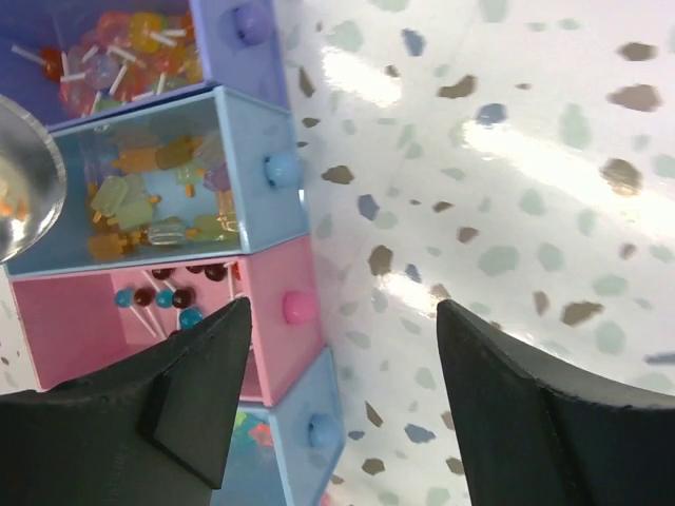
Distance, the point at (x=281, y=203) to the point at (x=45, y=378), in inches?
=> 7.4 in
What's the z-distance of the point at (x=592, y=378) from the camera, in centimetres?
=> Around 7.9 cm.
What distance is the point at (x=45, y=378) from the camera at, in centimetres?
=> Close to 25.5 cm.
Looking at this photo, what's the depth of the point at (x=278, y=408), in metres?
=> Around 0.203 m.
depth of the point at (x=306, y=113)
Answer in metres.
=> 0.245 m from the camera.
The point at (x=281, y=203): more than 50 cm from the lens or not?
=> no
